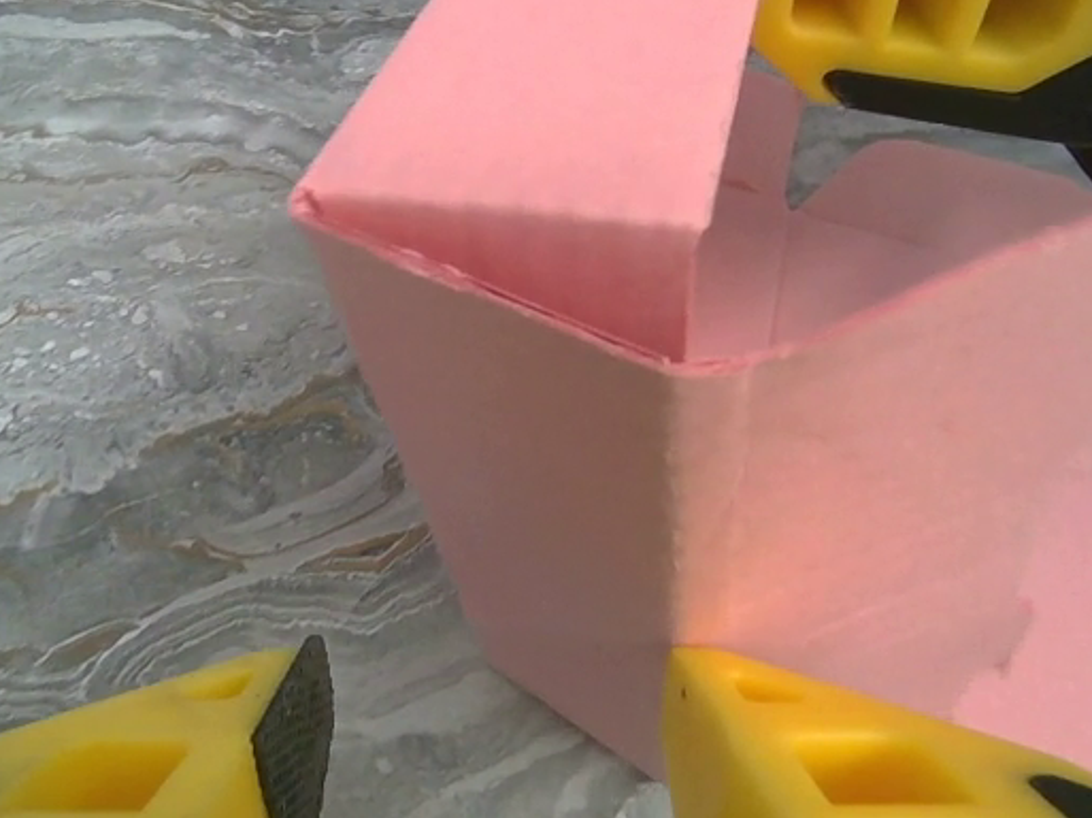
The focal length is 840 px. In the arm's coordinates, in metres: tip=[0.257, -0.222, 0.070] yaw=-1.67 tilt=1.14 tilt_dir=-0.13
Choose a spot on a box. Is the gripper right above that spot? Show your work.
Box: at (594, 508)
Going straight down, the gripper lands at: (466, 811)
Error right in the picture ≈ 0.009 m
Error up in the picture ≈ 0.012 m
Picture right, in the arm's axes = (cos(yaw), sin(yaw)) = (cos(-1.67), sin(-1.67)) = (-0.099, -0.995)
Picture up, in the arm's axes = (-sin(yaw), cos(yaw)) = (0.995, -0.099)
Move = error right * picture right + error up * picture up = 0.009 * (-0.099, -0.995) + 0.012 * (0.995, -0.099) = (0.011, -0.010) m
New position = tip + move = (0.257, -0.222) + (0.011, -0.010) = (0.268, -0.232) m
Distance to move = sqrt(0.011^2 + (-0.010)^2) = 0.015 m
Lined up (within 0.02 m)? 0.015 < 0.02, so yes
